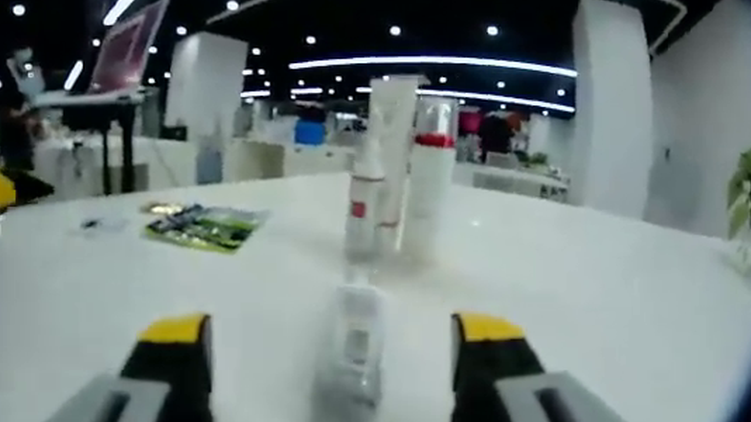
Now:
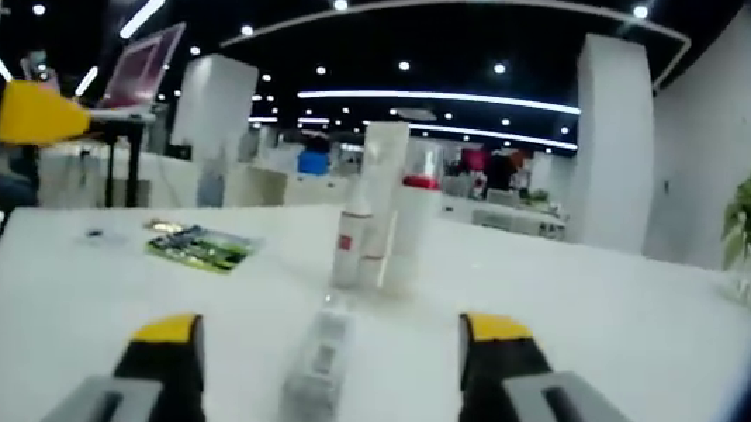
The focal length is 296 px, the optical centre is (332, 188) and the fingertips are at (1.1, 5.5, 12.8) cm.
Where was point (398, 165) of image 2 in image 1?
[408, 124]
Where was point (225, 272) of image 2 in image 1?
[231, 251]
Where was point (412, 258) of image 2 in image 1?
[433, 220]
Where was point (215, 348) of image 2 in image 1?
[226, 337]
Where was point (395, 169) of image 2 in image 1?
[406, 128]
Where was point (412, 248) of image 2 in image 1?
[432, 210]
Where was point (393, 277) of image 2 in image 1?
[413, 242]
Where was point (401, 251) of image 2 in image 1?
[420, 214]
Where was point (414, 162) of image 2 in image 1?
[426, 119]
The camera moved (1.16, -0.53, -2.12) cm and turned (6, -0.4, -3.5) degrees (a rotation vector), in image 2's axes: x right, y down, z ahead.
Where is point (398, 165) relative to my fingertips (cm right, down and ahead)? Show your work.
In image 1: (408, 124)
Lens distortion: too large to triangulate
Estimated depth ≈ 31.0 cm
Right of the camera ≈ 7.1 cm
Down from the camera ≈ -2.4 cm
Offset = (right, down, depth) - fingertips = (7.1, -2.4, 31.0) - (1.1, 5.5, 12.8) = (6.0, -7.9, 18.2) cm
Between the fingers? no
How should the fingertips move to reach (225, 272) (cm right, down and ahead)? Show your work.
In image 1: (231, 251)
Lens distortion: small
With the camera's turn undone = (231, 251) rotated by (-6, 0.4, 3.5) degrees = (226, 278)
Disparity in y = 278 - 272 = 6 px, too small to triangulate
Estimated depth ≈ 30.1 cm
Right of the camera ≈ -11.8 cm
Down from the camera ≈ 9.3 cm
Offset = (right, down, depth) - fingertips = (-11.8, 9.3, 30.1) - (1.1, 5.5, 12.8) = (-12.9, 3.8, 17.3) cm
Between the fingers? no
